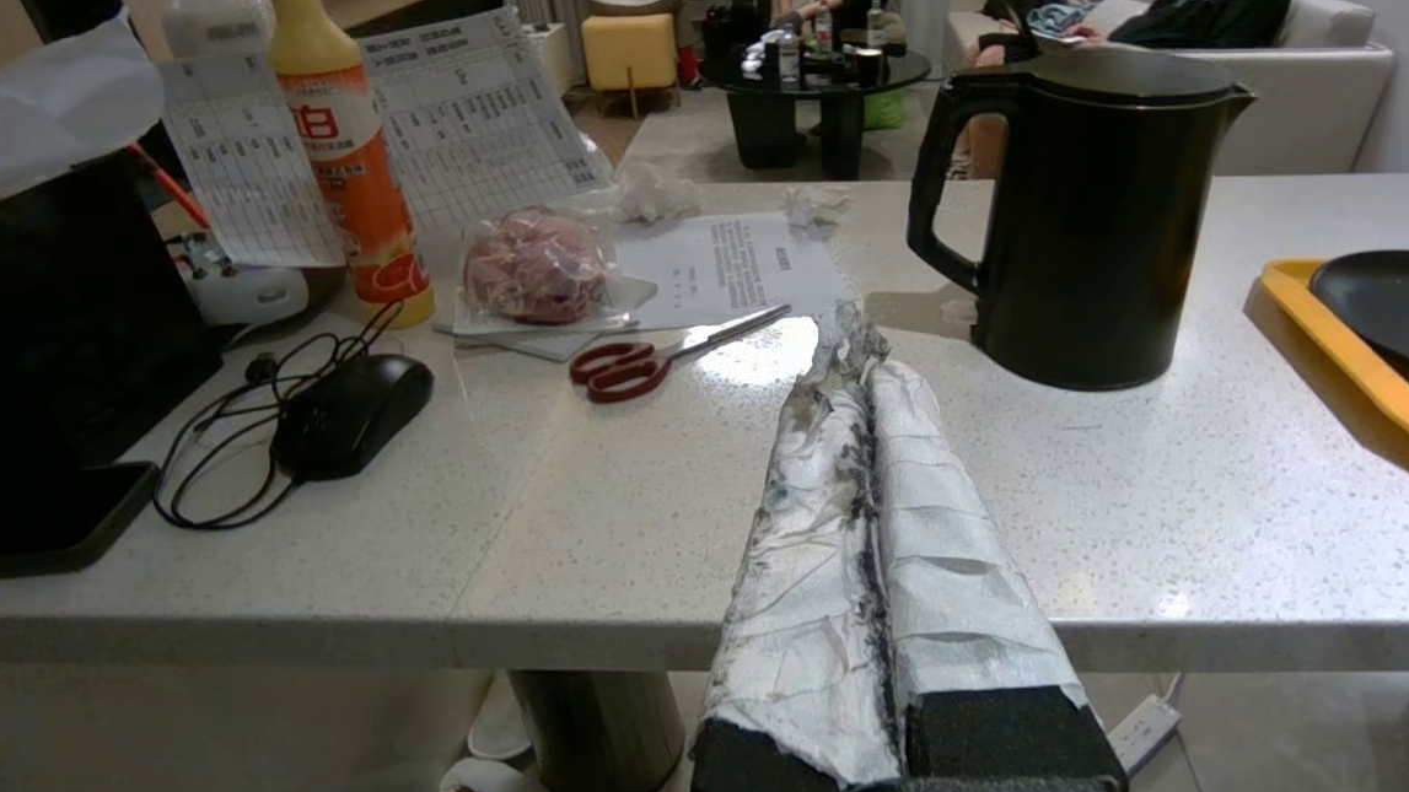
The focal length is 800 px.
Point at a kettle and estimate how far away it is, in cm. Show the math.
Pixel: (1085, 217)
Endpoints: (1008, 370), (1107, 58)
Size in pixels = √((1107 − 1008)² + (370 − 58)²) = 327 px
Physical size ≈ 20.0 cm
Distance = focal length × physical size / size in pixels = 800 × 20.0 / 327 = 48.9 cm
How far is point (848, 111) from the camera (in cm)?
293.4
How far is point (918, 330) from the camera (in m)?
0.60
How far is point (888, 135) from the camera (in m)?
3.38
